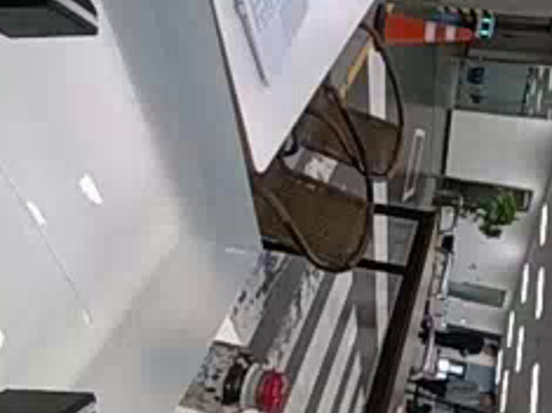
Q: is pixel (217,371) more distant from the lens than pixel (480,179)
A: Nope.
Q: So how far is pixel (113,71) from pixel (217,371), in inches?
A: 10.4 inches.
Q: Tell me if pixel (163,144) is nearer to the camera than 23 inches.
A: Yep.
